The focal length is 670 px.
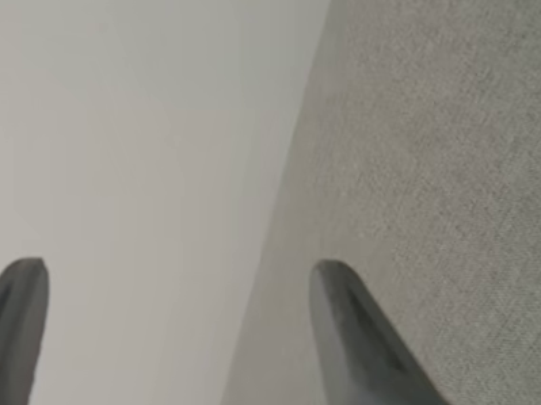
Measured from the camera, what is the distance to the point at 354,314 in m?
0.097

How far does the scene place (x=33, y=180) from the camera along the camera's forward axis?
654mm

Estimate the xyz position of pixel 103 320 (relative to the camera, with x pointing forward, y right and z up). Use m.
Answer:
(0.775, -0.199, -0.140)

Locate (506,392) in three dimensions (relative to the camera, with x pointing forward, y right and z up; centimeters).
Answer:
(20.0, 6.6, -5.4)

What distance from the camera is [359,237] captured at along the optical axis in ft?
0.971

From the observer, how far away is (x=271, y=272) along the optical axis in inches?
17.14

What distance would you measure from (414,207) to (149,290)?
21.67 inches

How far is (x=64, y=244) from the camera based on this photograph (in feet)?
2.311

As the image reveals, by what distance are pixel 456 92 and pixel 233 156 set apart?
1.504ft

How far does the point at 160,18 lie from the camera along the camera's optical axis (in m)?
0.589

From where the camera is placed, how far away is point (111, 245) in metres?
0.716

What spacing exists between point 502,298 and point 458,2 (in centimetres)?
10.2

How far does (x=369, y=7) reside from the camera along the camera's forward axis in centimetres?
32.1

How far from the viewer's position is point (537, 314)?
0.624 feet

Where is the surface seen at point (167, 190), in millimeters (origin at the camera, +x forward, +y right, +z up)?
(690, -108, 13)
